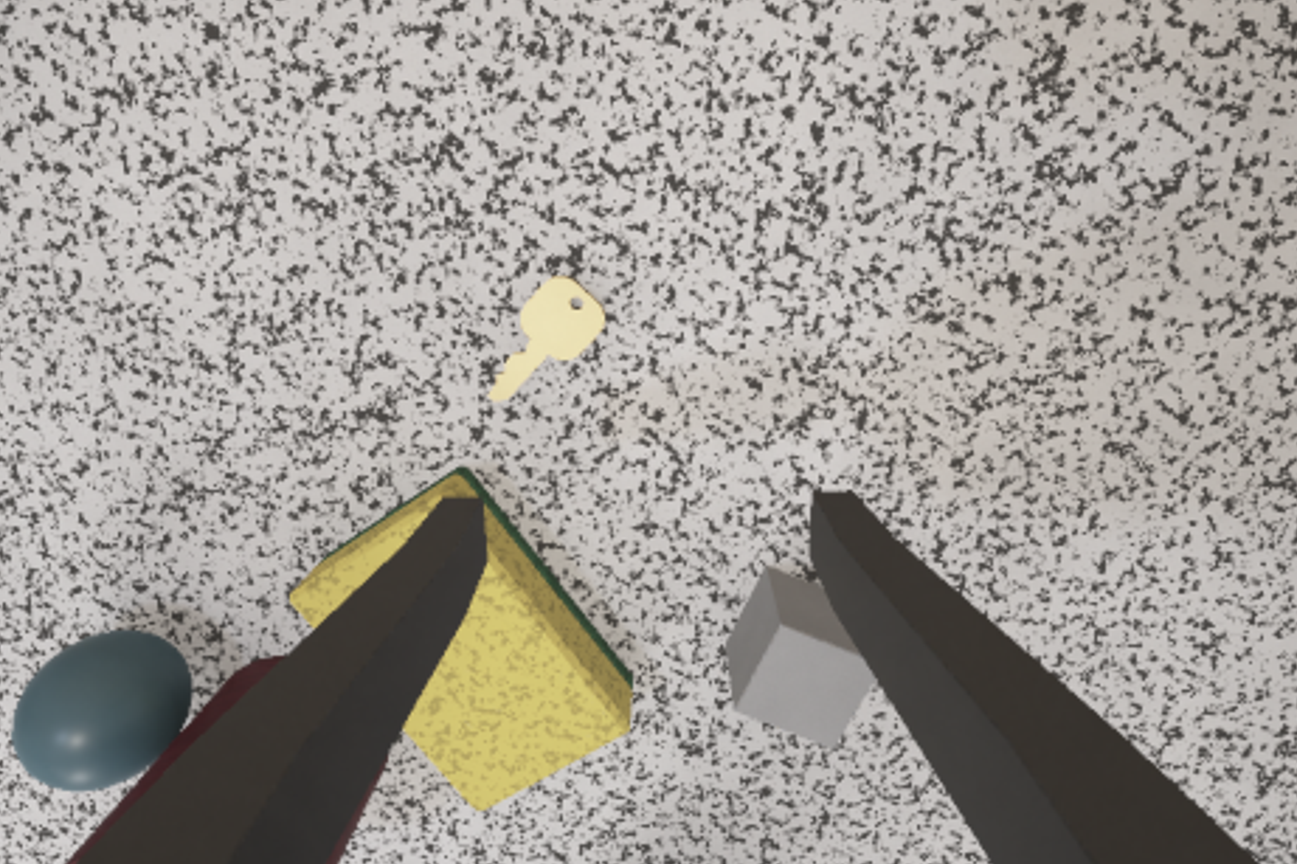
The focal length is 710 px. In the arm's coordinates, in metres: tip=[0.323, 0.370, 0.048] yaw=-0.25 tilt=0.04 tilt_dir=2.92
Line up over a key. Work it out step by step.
Key: pixel (552, 330)
Going straight down, the gripper lands at: (653, 428)
Error right in the picture ≈ -0.029 m
Error up in the picture ≈ 0.033 m
Picture right, in the arm's axes = (cos(yaw), sin(yaw)) = (cos(-0.25), sin(-0.25)) = (0.969, -0.247)
Picture up, in the arm's axes = (-sin(yaw), cos(yaw)) = (0.247, 0.969)
Move = error right × picture right + error up × picture up = -0.029 × (0.969, -0.247) + 0.033 × (0.247, 0.969) = (-0.020, 0.039) m
Goal = tip + move = (0.323, 0.370) + (-0.020, 0.039) = (0.303, 0.409) m
Distance to move = √((-0.020)² + 0.039²) = 0.044 m
Lined up to begin with (within 0.02 m)? 0.044 ≥ 0.02, so no
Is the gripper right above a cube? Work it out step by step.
Cube: pixel (794, 659)
Going straight down, the gripper lands at: (653, 428)
Error right in the picture ≈ 0.040 m
Error up in the picture ≈ -0.059 m
Picture right, in the arm's axes = (cos(yaw), sin(yaw)) = (cos(-0.25), sin(-0.25)) = (0.969, -0.247)
Picture up, in the arm's axes = (-sin(yaw), cos(yaw)) = (0.247, 0.969)
Move = error right × picture right + error up × picture up = 0.040 × (0.969, -0.247) + (-0.059) × (0.247, 0.969) = (0.024, -0.067) m
Goal = tip + move = (0.323, 0.370) + (0.024, -0.067) = (0.347, 0.303) m
Distance to move = √(0.024² + (-0.067)²) = 0.071 m
Lined up (within 0.02 m)? 0.071 ≥ 0.02, so no
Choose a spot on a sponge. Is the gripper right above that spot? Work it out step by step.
Sponge: pixel (502, 662)
Going straight down, the gripper lands at: (653, 428)
Error right in the picture ≈ -0.047 m
Error up in the picture ≈ -0.066 m
Picture right, in the arm's axes = (cos(yaw), sin(yaw)) = (cos(-0.25), sin(-0.25)) = (0.969, -0.247)
Picture up, in the arm's axes = (-sin(yaw), cos(yaw)) = (0.247, 0.969)
Move = error right × picture right + error up × picture up = -0.047 × (0.969, -0.247) + (-0.066) × (0.247, 0.969) = (-0.062, -0.052) m
Goal = tip + move = (0.323, 0.370) + (-0.062, -0.052) = (0.261, 0.318) m
Distance to move = √((-0.062)² + (-0.052)²) = 0.081 m
Lined up (within 0.02 m)? 0.081 ≥ 0.02, so no
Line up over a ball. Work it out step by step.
Ball: pixel (102, 710)
Going straight down, the gripper lands at: (653, 428)
Error right in the picture ≈ -0.165 m
Error up in the picture ≈ -0.073 m
Picture right, in the arm's axes = (cos(yaw), sin(yaw)) = (cos(-0.25), sin(-0.25)) = (0.969, -0.247)
Picture up, in the arm's axes = (-sin(yaw), cos(yaw)) = (0.247, 0.969)
Move = error right × picture right + error up × picture up = -0.165 × (0.969, -0.247) + (-0.073) × (0.247, 0.969) = (-0.178, -0.030) m
Goal = tip + move = (0.323, 0.370) + (-0.178, -0.030) = (0.145, 0.340) m
Distance to move = √((-0.178)² + (-0.030)²) = 0.181 m
Lined up to begin with (within 0.02 m)? 0.181 ≥ 0.02, so no
